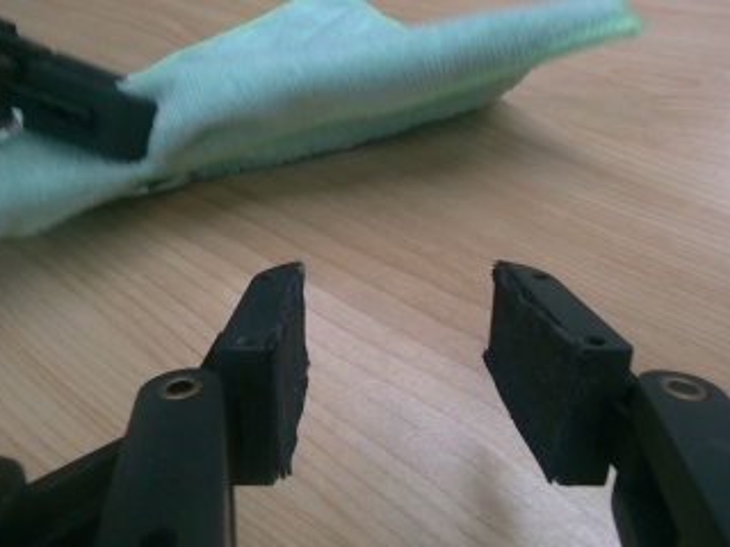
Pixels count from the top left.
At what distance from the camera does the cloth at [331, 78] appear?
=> 0.190 meters
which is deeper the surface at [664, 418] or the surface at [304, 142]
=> The surface at [304, 142]
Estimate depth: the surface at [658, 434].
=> 0.061 meters
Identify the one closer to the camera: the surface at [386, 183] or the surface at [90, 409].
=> The surface at [90, 409]
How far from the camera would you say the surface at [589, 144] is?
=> 0.206 meters
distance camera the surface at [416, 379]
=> 0.154 meters
